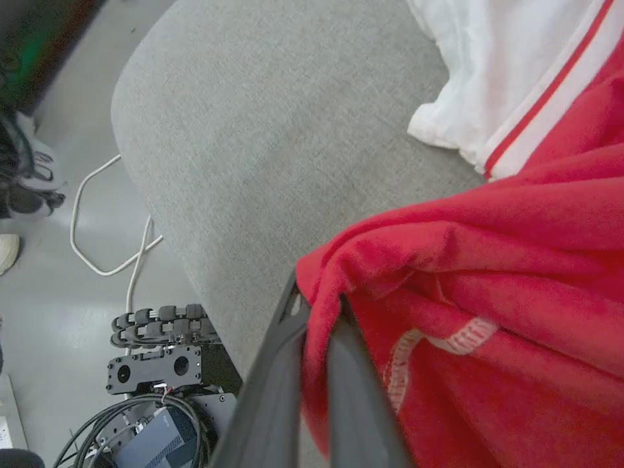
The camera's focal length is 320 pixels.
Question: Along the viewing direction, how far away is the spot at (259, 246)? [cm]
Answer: around 18.8 cm

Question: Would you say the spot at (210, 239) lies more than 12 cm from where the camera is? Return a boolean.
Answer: true

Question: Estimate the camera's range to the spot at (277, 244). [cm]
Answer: around 18.2 cm

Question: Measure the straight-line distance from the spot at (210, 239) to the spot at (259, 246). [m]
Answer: around 0.042 m

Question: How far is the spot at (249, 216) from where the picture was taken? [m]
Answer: around 0.196 m

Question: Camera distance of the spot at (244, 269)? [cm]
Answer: around 19.2 cm

